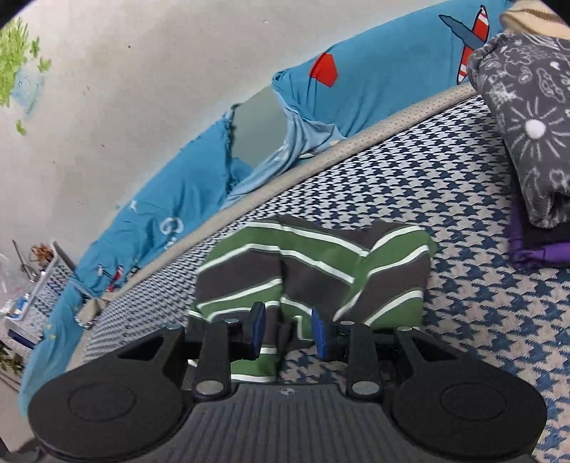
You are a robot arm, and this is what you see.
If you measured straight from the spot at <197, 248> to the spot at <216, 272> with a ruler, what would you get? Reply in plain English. Close to 26.3 centimetres.
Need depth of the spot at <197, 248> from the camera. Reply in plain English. Depth: 54.1 centimetres.
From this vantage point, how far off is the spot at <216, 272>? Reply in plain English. 30.2 centimetres.
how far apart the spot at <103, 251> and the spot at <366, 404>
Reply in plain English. I'd say 87.2 centimetres.
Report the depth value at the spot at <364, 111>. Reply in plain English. The camera is 39.3 centimetres from the spot at <364, 111>.
